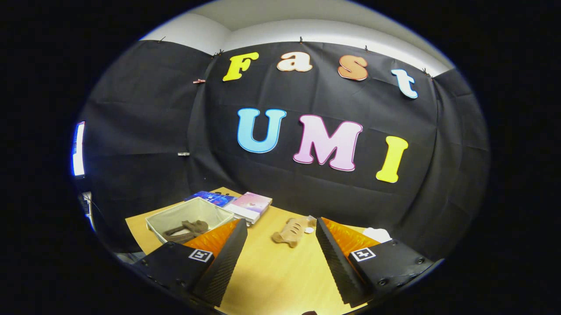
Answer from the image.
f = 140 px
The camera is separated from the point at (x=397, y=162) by 63.5 cm.
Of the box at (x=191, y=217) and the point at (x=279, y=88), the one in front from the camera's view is the box at (x=191, y=217).
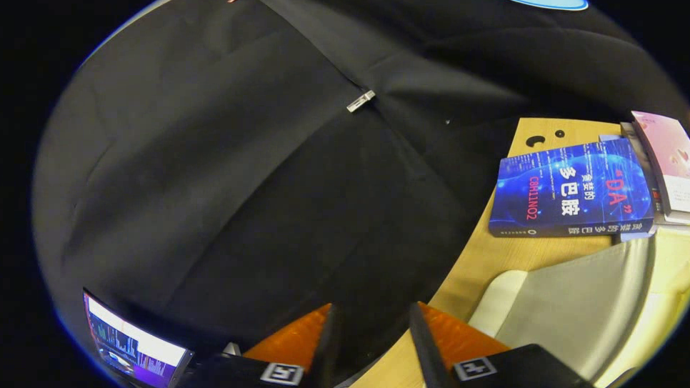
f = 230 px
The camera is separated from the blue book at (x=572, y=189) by 22.0 cm.
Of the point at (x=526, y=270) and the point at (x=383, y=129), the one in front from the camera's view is the point at (x=526, y=270).
